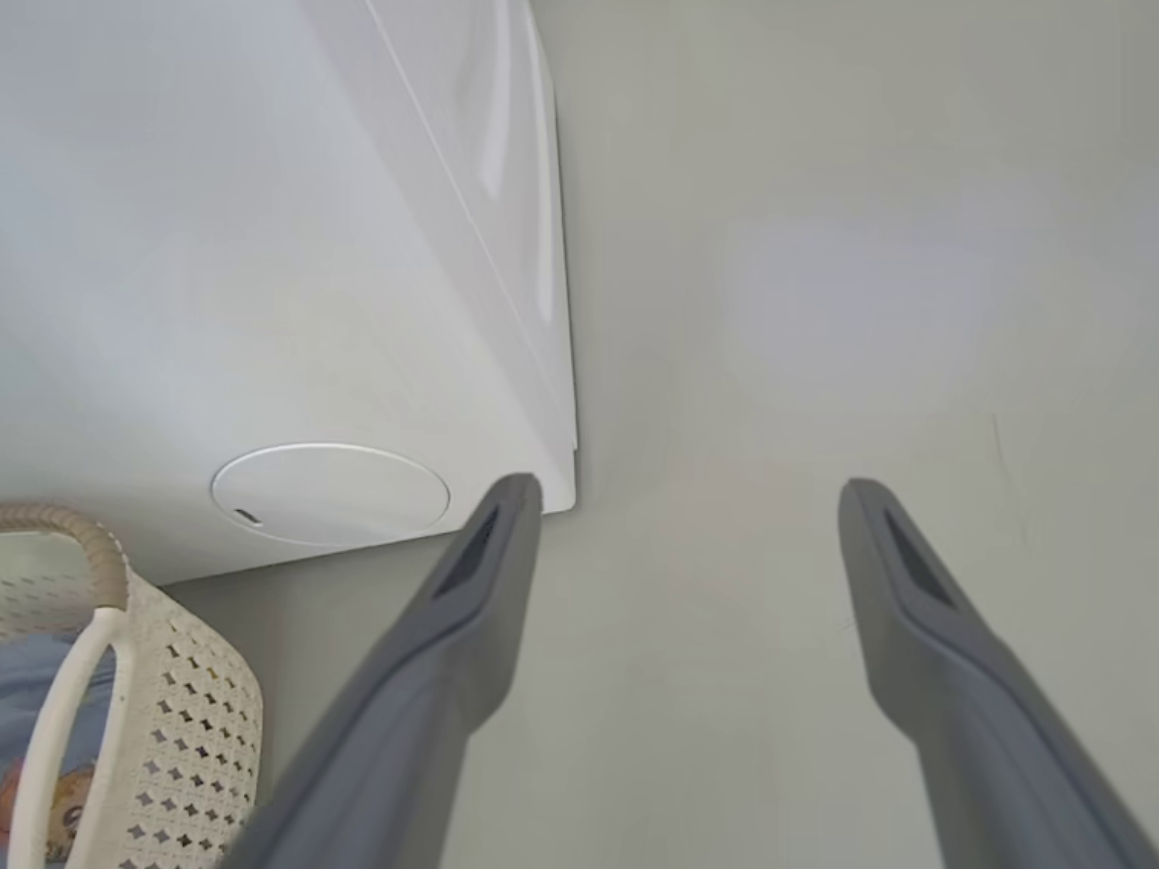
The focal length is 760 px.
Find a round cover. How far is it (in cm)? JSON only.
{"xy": [327, 495], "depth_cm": 34.7}
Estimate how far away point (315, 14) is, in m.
0.182
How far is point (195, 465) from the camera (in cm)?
31.5
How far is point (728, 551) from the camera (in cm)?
38.9
